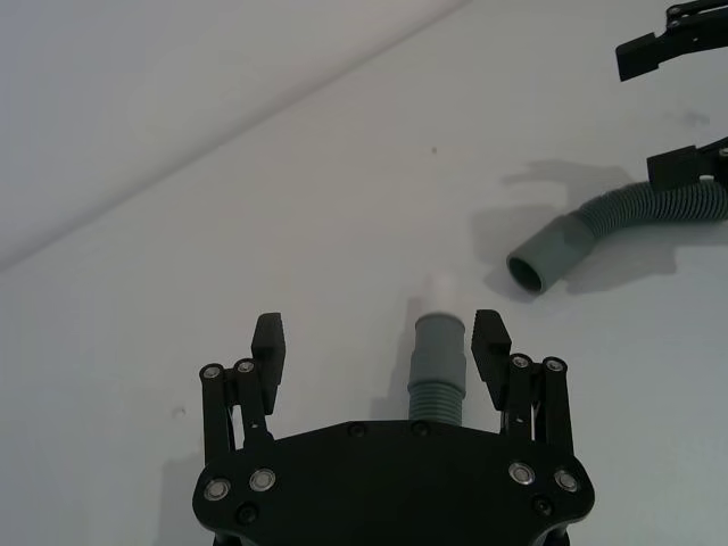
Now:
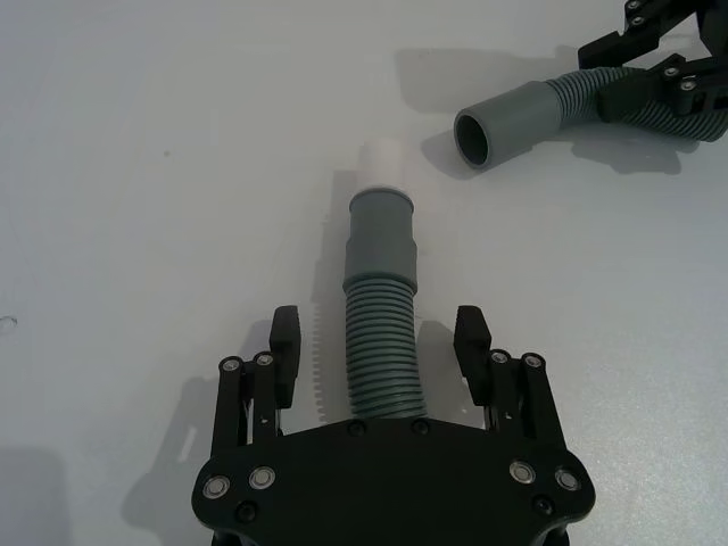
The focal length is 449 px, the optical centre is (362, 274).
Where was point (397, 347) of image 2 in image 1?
hidden
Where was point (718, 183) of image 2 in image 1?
out of view
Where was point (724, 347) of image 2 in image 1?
out of view
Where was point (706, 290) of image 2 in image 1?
out of view
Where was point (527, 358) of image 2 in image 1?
on the gripper
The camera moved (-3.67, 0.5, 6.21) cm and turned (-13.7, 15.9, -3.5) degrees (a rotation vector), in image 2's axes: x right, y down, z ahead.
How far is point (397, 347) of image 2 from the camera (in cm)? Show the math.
Match in image 1: hidden, so can't triangulate
Estimated depth ~ 13.9 cm
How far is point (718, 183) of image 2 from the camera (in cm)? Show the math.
Match in image 1: out of view, so can't triangulate
Estimated depth ~ 22.1 cm
